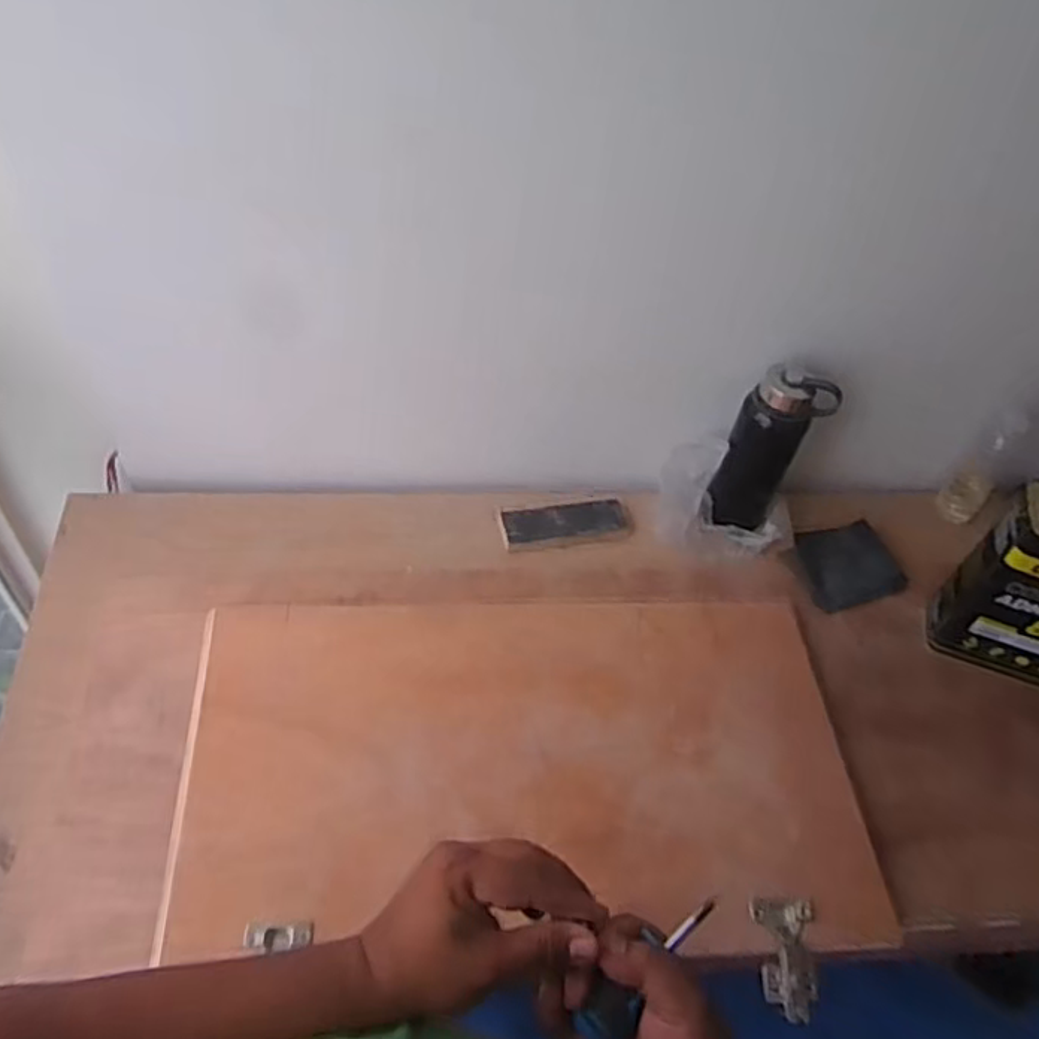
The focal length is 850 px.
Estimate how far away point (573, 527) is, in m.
1.171
